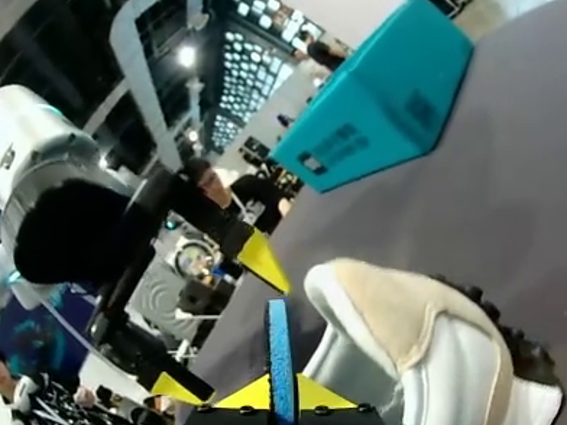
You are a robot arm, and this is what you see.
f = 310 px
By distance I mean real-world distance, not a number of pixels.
Measured point to point, point [428, 422] and point [424, 46] are 1.5 feet apart.
Point [304, 77] is at a depth of 22.6 feet.
In the real scene, point [197, 146] and point [245, 363] are separated by 25.9 feet, point to point.
Point [424, 46] lies at roughly 1.2 feet from the camera.
Between point [123, 41] and point [235, 87], the greater distance from the camera belongs to point [235, 87].
From point [235, 87] to point [304, 77] it is 6.1 feet.
Between point [245, 363] and point [197, 146], the object deeper in the scene is point [197, 146].
Along the camera's viewing axis, point [428, 422] is 0.2 feet out.
